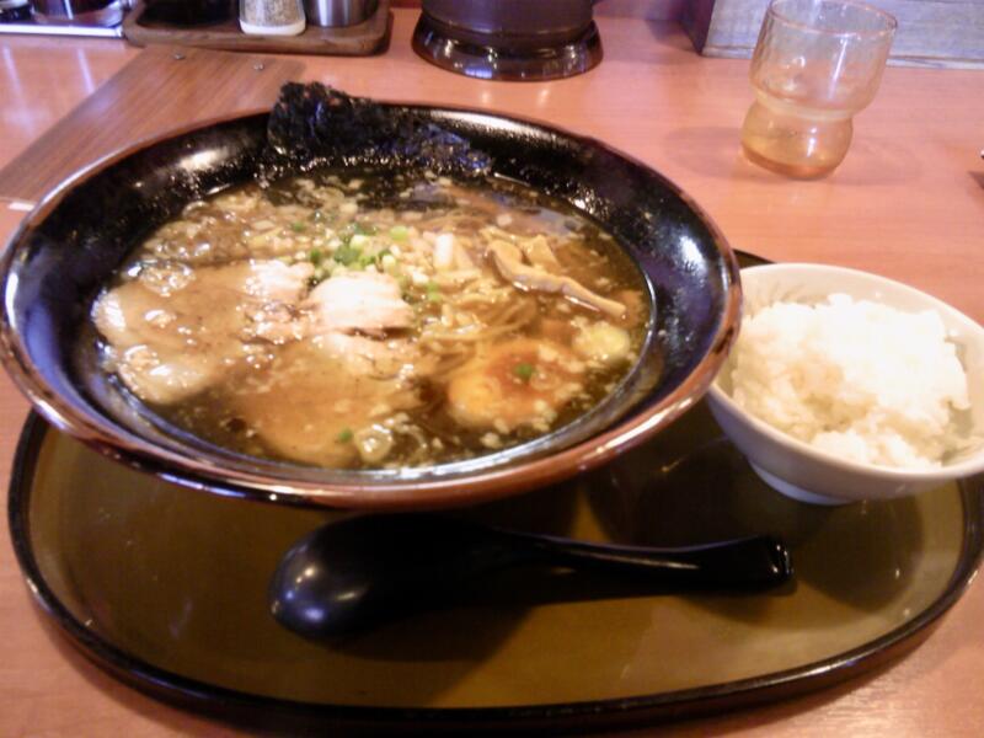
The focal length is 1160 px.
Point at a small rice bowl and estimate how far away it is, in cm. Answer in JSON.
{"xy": [855, 380], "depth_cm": 40.1}
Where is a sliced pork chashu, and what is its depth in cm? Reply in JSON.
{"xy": [193, 322], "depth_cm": 41.5}
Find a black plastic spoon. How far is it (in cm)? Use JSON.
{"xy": [465, 551], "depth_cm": 36.2}
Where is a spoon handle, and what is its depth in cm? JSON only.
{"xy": [677, 560], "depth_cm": 37.0}
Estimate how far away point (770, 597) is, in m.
0.376
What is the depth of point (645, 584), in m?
0.374
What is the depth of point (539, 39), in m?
0.715
